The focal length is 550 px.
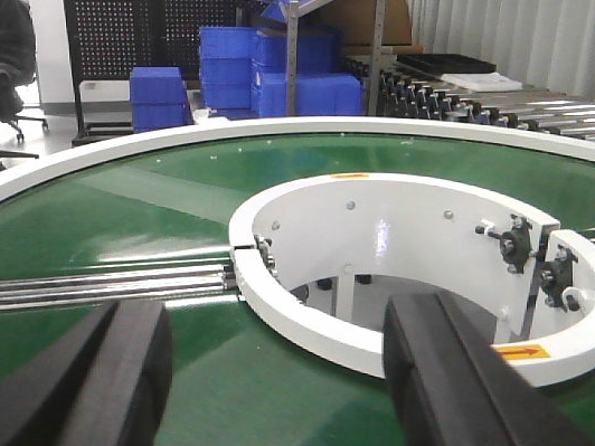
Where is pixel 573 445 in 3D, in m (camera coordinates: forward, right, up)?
(0.081, 0.038, -0.031)

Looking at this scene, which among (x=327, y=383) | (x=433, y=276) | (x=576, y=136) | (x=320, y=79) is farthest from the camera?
(x=320, y=79)

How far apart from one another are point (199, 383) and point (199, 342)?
0.250ft

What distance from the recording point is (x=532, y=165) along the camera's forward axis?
1407 mm

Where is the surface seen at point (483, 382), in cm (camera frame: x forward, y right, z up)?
(9.4, 3.0, -2.6)

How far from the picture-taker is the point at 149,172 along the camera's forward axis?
1.298m

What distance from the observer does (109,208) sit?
1082mm

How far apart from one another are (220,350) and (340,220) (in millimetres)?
562

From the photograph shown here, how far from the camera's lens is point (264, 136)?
1617mm

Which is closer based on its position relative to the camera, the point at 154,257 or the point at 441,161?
the point at 154,257

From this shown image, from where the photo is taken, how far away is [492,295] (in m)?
1.093

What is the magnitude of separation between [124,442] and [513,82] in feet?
9.306

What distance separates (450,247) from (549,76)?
1.974m

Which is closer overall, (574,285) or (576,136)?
(574,285)

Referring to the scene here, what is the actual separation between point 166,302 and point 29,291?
0.202m

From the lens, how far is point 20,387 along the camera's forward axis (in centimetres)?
8.7

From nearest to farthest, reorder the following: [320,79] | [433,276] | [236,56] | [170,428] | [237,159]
[170,428] < [433,276] < [237,159] < [320,79] < [236,56]

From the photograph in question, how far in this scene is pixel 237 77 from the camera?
3466mm

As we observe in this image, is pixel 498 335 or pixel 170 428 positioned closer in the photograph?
pixel 170 428

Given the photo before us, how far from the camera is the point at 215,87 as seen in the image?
3.491 metres

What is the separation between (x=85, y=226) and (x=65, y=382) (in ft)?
3.211

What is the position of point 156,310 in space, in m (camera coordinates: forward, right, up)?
(0.122, -0.031, -0.019)

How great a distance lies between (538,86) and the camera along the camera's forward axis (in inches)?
111.70
